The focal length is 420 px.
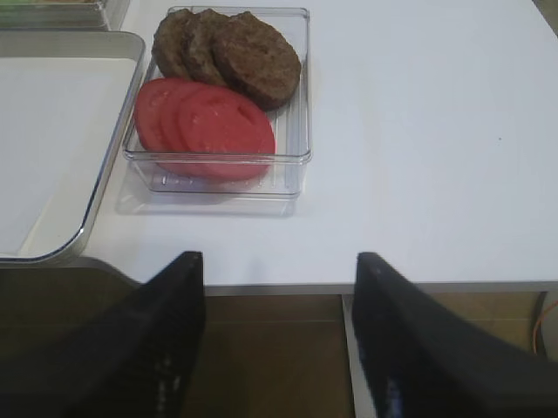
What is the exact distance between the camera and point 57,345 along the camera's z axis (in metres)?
0.07

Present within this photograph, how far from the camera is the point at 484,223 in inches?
12.60

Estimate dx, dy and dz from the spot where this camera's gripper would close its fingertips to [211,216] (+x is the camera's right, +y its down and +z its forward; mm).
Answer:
(-52, -10, 197)

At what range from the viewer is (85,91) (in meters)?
0.39

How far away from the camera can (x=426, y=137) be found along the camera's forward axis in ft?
1.22

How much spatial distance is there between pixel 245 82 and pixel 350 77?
128mm

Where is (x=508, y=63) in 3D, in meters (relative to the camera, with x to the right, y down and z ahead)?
(0.231, -0.135, 0.436)

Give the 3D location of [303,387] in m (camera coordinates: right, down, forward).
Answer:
(0.048, 0.406, 0.909)

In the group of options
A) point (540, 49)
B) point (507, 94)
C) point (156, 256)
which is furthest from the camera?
point (540, 49)

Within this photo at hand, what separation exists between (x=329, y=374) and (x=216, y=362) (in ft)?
0.81

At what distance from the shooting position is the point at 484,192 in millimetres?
337

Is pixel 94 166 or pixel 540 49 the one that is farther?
pixel 540 49

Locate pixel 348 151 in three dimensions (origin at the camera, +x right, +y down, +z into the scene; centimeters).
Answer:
(5.7, -3.8, 36.2)

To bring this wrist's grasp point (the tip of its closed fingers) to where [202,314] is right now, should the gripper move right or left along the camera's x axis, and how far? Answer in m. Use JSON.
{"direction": "left", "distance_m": 0.021}

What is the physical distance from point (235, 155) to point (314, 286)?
0.11m

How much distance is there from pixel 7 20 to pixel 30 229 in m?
0.25

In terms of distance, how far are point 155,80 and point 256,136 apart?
8.6 cm

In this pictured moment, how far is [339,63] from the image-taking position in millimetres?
431

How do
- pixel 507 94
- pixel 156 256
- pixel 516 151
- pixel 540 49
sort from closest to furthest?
pixel 156 256 → pixel 516 151 → pixel 507 94 → pixel 540 49

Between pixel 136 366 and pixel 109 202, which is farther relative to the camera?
pixel 109 202

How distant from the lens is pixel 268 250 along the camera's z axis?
0.30m

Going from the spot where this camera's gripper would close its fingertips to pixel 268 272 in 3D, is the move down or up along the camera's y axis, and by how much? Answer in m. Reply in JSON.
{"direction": "down", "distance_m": 0.028}

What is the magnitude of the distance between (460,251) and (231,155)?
17.7 centimetres

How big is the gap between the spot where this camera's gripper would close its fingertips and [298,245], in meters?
0.18

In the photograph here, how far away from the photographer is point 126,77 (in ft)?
1.33

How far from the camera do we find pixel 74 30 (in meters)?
0.43

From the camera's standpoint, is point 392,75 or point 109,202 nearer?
point 109,202
